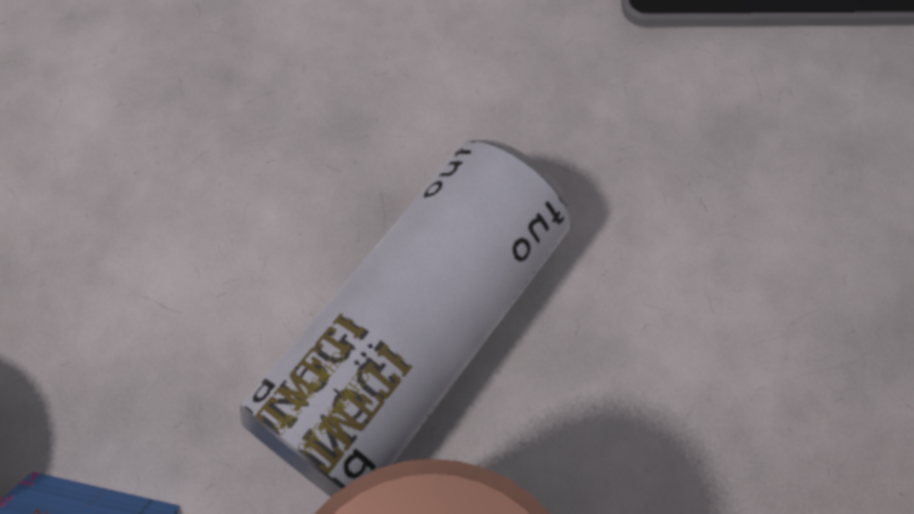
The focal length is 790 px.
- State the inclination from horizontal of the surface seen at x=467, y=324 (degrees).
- 54 deg
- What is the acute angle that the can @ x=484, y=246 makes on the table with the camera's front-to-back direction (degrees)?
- 39 deg
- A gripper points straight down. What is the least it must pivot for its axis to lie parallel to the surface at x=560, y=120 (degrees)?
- 90 deg
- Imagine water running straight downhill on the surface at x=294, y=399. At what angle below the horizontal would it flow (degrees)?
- 15 deg
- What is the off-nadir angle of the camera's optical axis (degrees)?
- 22 deg
